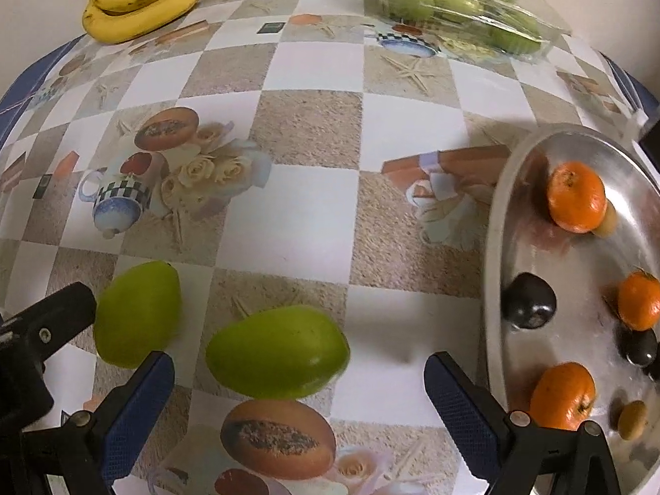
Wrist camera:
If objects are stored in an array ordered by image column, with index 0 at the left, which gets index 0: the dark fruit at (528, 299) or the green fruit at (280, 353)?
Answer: the green fruit
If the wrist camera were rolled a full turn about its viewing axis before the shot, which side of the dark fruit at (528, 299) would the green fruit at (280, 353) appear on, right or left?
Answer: left
